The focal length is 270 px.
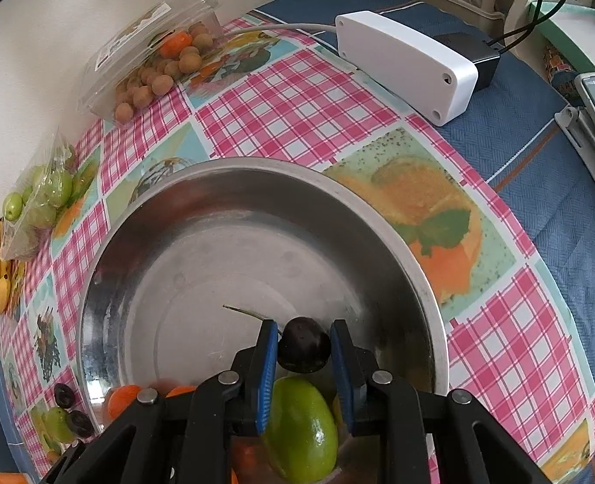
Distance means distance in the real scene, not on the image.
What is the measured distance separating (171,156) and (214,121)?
0.046 meters

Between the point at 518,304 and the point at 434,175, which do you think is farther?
the point at 434,175

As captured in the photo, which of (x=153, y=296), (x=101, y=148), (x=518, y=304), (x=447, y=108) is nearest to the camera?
(x=518, y=304)

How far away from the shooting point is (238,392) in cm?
7.1

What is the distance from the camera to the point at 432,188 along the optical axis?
5.49 inches

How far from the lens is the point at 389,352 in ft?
0.368

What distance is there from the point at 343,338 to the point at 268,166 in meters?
0.089

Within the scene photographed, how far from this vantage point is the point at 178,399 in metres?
0.068

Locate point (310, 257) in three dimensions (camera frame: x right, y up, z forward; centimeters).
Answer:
(0.7, -0.8, 14.1)

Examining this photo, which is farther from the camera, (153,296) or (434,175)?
(153,296)

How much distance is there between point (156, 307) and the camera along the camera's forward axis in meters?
0.160

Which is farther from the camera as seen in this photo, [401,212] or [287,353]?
[401,212]

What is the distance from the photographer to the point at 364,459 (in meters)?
0.098

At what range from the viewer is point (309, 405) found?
9.9cm

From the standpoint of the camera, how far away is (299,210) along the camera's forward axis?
13.6 centimetres

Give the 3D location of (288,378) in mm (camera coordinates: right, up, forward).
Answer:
(-4, -64, 114)

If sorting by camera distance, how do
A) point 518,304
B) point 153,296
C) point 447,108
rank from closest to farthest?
point 518,304, point 447,108, point 153,296

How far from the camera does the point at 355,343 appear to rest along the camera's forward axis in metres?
0.124

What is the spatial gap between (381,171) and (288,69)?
13.1 cm

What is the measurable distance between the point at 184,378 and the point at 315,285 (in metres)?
0.103

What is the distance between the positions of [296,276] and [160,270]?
0.097m

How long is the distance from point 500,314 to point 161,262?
213 mm

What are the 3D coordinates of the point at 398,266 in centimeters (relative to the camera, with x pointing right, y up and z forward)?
(4.1, -1.0, 10.2)
